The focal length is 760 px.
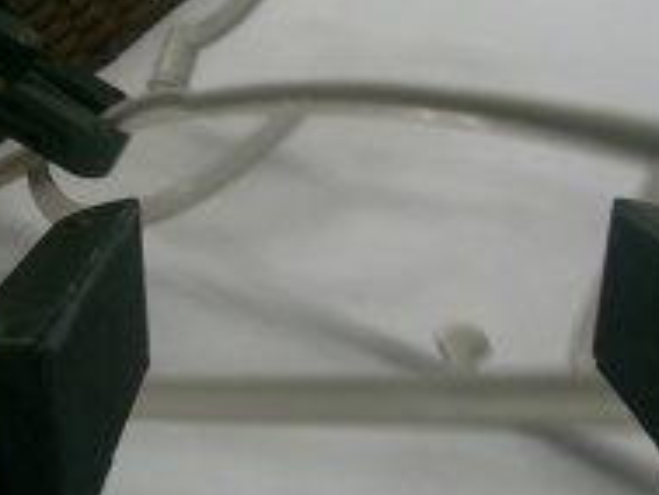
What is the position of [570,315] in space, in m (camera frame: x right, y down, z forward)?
(0.078, 0.022, 0.250)

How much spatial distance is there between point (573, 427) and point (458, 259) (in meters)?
0.074

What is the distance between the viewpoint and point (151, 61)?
42.4 cm

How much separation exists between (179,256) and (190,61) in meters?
0.139

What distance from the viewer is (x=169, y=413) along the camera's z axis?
267mm

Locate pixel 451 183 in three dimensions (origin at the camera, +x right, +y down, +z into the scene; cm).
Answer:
(4.8, -2.6, 30.1)

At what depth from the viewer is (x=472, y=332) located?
0.255m

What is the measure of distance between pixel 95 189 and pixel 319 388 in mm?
168

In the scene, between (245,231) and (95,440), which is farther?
(245,231)

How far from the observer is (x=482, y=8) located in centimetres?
37.0

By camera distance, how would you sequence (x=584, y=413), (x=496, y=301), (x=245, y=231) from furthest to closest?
(x=245, y=231) → (x=496, y=301) → (x=584, y=413)

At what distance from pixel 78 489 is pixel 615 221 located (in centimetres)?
7.4

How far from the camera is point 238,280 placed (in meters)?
0.298

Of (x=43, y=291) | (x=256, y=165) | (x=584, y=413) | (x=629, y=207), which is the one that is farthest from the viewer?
(x=256, y=165)

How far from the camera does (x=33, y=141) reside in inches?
9.96

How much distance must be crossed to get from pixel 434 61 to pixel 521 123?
6.4 cm

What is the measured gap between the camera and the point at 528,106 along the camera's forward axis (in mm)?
315

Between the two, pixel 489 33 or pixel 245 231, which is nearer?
pixel 245 231

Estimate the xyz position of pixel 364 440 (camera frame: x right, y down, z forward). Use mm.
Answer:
(11, 61, 241)

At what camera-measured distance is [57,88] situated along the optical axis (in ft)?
0.855

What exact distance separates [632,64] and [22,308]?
30.0 cm

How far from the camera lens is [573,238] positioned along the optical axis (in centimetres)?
26.9

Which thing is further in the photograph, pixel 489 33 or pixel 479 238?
pixel 489 33
